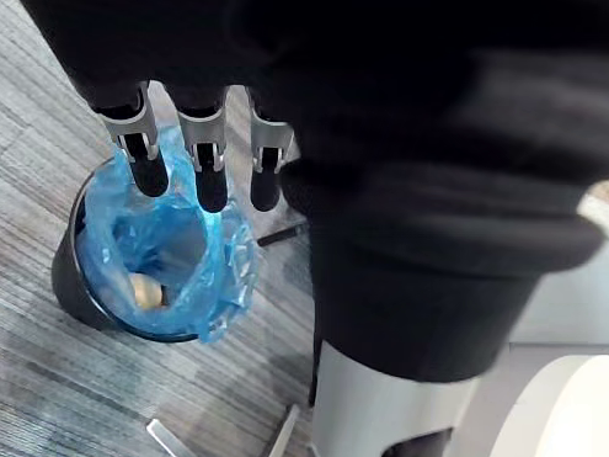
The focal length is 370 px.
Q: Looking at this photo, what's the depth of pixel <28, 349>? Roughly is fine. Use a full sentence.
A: Pixel <28, 349> sits 0.52 metres from the camera.
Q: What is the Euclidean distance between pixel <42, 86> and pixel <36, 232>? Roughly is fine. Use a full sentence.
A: The real-world distance between pixel <42, 86> and pixel <36, 232> is approximately 0.24 metres.
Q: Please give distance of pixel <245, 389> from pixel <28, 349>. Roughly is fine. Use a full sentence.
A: Pixel <245, 389> and pixel <28, 349> are 0.39 metres apart.
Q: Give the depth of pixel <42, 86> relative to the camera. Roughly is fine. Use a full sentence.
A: The depth of pixel <42, 86> is 0.60 metres.
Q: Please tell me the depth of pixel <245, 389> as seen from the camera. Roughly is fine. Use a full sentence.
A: Seen from the camera, pixel <245, 389> lies at a depth of 0.74 metres.
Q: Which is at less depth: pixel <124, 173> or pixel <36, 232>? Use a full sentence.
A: In this photo, of pixel <124, 173> and pixel <36, 232>, the one closer to the camera is pixel <124, 173>.
